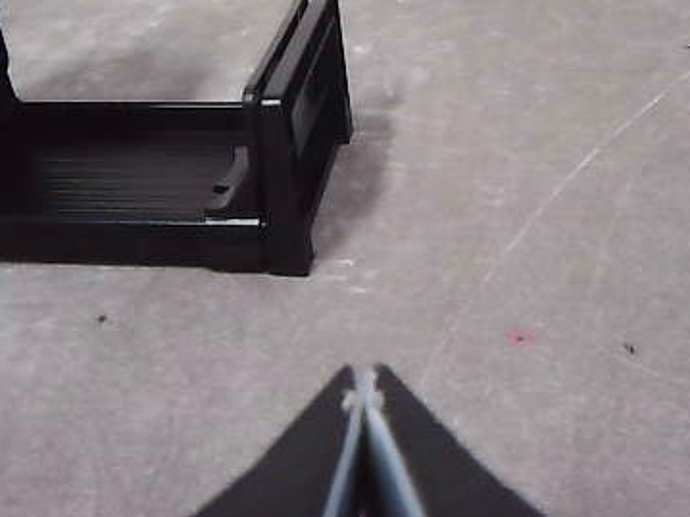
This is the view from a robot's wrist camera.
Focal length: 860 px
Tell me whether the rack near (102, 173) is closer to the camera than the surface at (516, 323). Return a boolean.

false

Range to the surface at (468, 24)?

21.2 inches

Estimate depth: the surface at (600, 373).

11.5 inches

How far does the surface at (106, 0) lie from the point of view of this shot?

24.9 inches

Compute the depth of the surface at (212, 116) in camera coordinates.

17.2 inches

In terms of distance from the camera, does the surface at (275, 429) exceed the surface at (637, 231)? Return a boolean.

false

